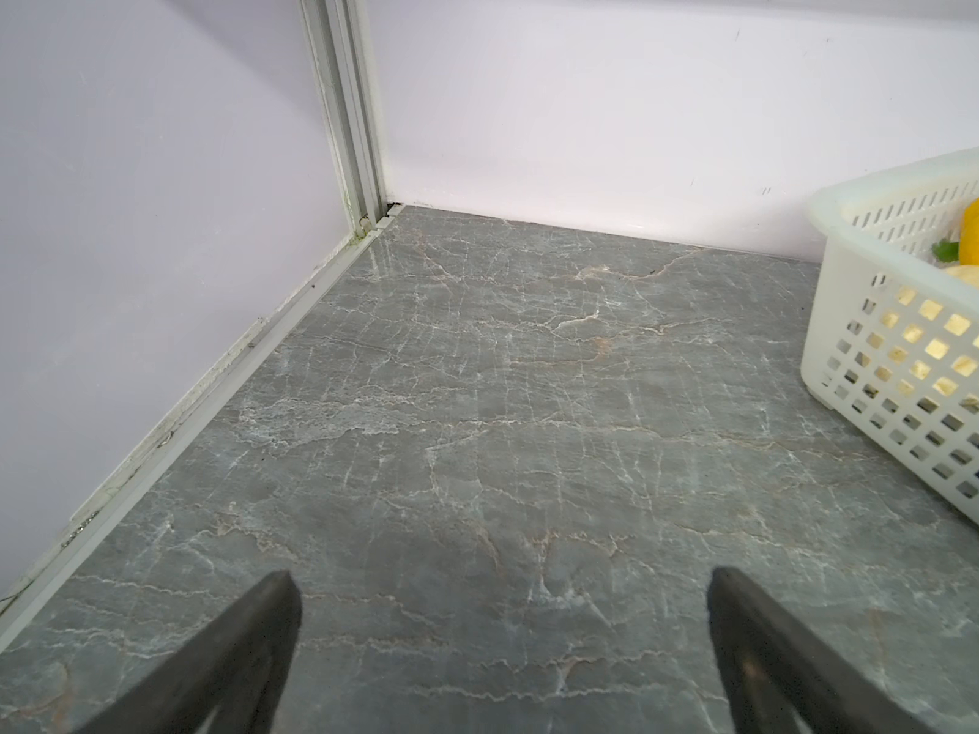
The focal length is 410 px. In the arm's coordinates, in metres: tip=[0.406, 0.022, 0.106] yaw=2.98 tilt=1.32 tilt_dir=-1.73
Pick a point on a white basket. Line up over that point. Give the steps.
White basket: pixel (942, 370)
Where the gripper would land: (488, 703)
Gap right in the image: about 0.201 m
Gap up in the image: about 0.097 m
Image right, in the arm's axes = (cos(yaw), sin(yaw)) = (cos(2.98), sin(2.98)) = (-0.987, 0.161)
Image up, in the arm's axes = (-sin(yaw), cos(yaw)) = (-0.161, -0.987)
Move = gap right * image right + gap up * image up = 0.201 * (-0.987, 0.161) + 0.097 * (-0.161, -0.987) = (-0.214, -0.063) m
New position = tip + move = (0.406, 0.022) + (-0.214, -0.063) = (0.192, -0.041) m
Distance to move = sqrt((-0.214)^2 + (-0.063)^2) = 0.223 m
Lined up already (within 0.02 m)? 0.223 >= 0.02, so no
